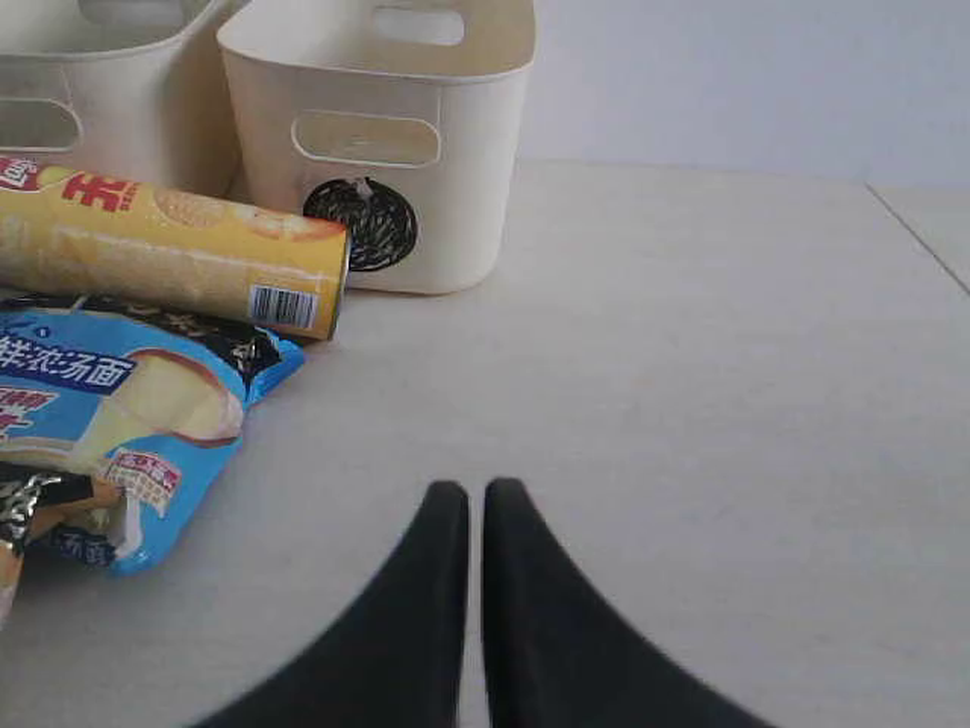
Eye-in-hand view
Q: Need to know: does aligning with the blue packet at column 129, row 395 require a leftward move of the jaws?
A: Yes
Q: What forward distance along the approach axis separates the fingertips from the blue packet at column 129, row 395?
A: 19.5 centimeters from the fingertips.
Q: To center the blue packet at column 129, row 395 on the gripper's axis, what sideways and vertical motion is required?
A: Move the gripper 14.9 centimeters to the left and 6.7 centimeters down.
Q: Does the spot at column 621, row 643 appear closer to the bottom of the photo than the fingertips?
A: Yes.
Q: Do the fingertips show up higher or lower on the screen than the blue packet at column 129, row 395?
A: The fingertips are lower in the shot.
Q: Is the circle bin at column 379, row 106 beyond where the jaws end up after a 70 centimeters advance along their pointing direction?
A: No
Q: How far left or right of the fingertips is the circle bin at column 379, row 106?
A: Probably 5.0 centimeters to the left.
